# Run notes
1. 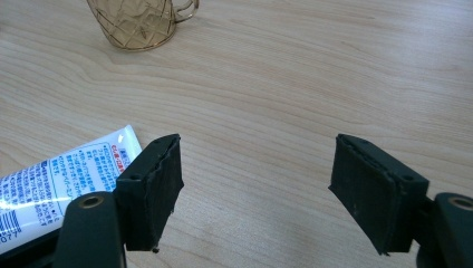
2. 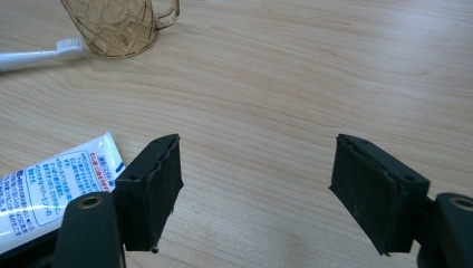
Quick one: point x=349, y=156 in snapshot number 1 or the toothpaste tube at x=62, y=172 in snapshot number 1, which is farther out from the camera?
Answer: the toothpaste tube at x=62, y=172 in snapshot number 1
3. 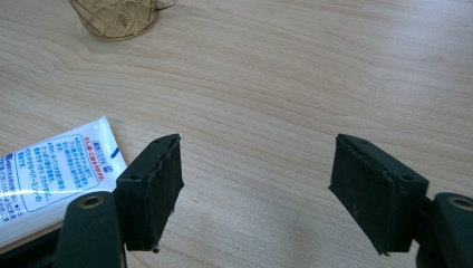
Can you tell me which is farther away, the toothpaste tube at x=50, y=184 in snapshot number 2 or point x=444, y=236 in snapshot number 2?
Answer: the toothpaste tube at x=50, y=184 in snapshot number 2
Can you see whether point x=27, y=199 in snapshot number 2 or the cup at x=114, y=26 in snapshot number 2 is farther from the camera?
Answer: the cup at x=114, y=26 in snapshot number 2
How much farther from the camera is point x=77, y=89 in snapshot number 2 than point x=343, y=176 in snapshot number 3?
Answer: 5 inches
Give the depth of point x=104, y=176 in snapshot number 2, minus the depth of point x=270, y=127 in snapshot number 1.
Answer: -1 inch
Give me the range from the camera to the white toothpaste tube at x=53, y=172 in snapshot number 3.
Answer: approx. 5 inches
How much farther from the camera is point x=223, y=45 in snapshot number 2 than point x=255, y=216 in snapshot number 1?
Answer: 4 inches
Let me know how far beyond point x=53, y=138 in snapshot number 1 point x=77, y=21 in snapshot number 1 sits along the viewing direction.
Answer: approx. 4 inches
